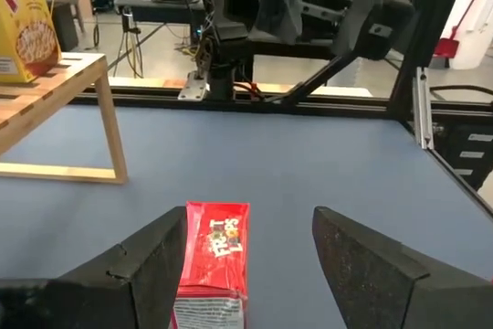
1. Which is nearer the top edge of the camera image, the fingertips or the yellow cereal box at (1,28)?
the yellow cereal box at (1,28)
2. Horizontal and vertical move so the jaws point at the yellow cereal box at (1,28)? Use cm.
17.5 cm left, then 7.8 cm up
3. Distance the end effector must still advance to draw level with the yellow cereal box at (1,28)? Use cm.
roughly 14.0 cm
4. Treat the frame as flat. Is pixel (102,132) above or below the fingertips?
above
